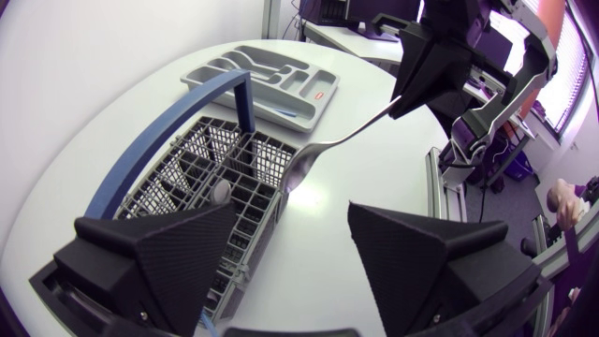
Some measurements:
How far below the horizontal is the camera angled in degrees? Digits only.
51
